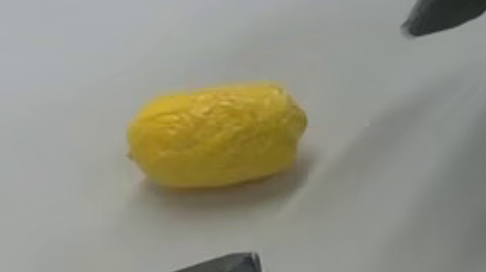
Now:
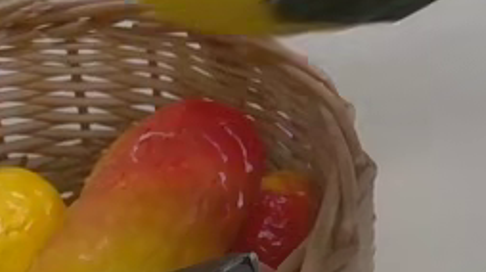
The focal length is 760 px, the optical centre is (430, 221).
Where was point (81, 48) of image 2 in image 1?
out of view
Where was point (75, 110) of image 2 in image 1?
out of view
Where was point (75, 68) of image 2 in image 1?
out of view
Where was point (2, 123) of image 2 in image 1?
out of view
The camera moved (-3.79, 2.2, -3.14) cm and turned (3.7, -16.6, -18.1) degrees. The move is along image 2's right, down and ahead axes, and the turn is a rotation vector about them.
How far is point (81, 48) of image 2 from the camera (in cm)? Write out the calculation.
Match in image 1: out of view, so can't triangulate
Depth by eye: about 30.0 cm
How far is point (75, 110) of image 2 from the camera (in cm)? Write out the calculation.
Match in image 1: out of view, so can't triangulate
Depth by eye: about 30.9 cm
